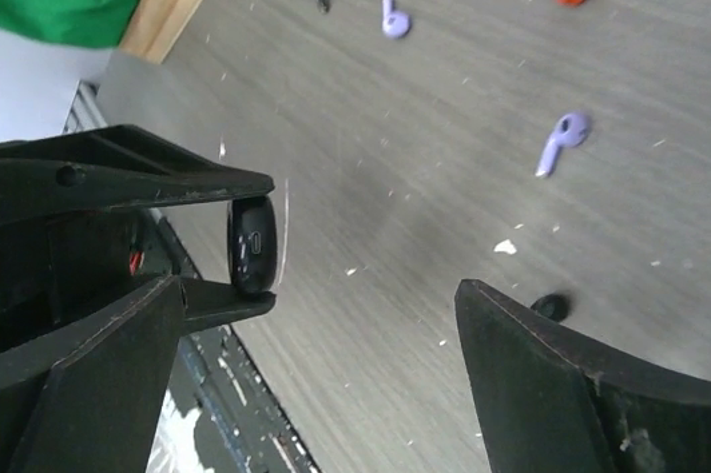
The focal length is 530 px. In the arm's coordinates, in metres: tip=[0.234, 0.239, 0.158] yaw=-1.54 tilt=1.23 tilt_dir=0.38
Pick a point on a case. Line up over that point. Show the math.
Case: at (253, 246)
Where the gripper would land: (533, 307)
Error right in the image ≈ -0.065 m
Error up in the image ≈ 0.024 m
Image right, in the arm's axes = (cos(yaw), sin(yaw)) = (cos(-1.54), sin(-1.54)) = (0.031, -1.000)
Image up, in the arm's axes = (-sin(yaw), cos(yaw)) = (1.000, 0.031)
Move = error right × image right + error up × image up = -0.065 × (0.031, -1.000) + 0.024 × (1.000, 0.031) = (0.022, 0.066) m
Target = tip + move = (0.234, 0.239) + (0.022, 0.066) = (0.256, 0.305) m
Distance to move = √(0.022² + 0.066²) = 0.070 m
Lined up before the move (within 0.02 m)? 0.070 ≥ 0.02, so no
